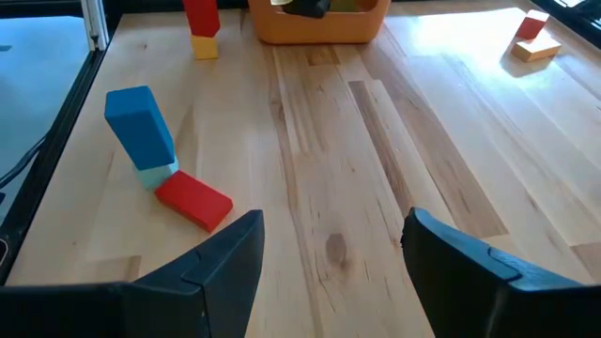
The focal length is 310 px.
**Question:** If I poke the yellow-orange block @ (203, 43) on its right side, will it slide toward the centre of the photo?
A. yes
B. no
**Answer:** B

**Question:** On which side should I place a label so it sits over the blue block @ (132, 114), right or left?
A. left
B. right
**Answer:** A

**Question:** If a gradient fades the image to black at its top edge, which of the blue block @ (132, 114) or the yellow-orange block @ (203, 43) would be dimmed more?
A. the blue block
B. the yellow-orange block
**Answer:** B

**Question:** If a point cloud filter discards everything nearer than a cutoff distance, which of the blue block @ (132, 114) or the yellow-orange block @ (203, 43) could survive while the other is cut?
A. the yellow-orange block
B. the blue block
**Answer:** A

